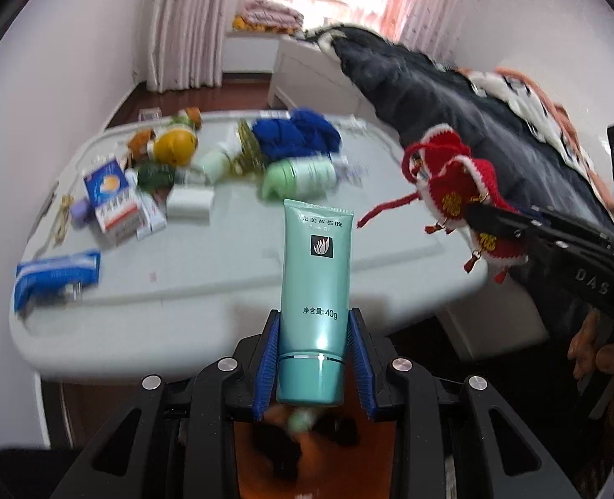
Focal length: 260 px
Depth of the point at (x=243, y=271) from the viewer? [centimetres] Use a full sentence.
Answer: Seen from the camera, the point at (x=243, y=271) lies at a depth of 23.9 cm.
Need the closer of the point at (x=352, y=331) and the point at (x=368, y=157) to the camera. Use a full sentence.
Answer: Looking at the point at (x=352, y=331) and the point at (x=368, y=157), what sits nearer the lens is the point at (x=352, y=331).
Measure the point at (x=220, y=95) to the point at (x=130, y=339), straight line. [centimetres] Use a full sentence.
Answer: The straight-line distance between the point at (x=220, y=95) and the point at (x=130, y=339) is 181.4 cm.
Tell me the distance between the camera and the point at (x=415, y=217). [centimetres] Use a full sentence.
Answer: In camera coordinates, the point at (x=415, y=217) has a depth of 35.3 cm.
is the point at (x=220, y=95) more distant from the lens than the point at (x=130, y=339)
Reply YES or NO.
Answer: YES
Less than 21 cm from the camera: is that where the point at (x=470, y=276) is? Reply YES or NO.
Answer: NO
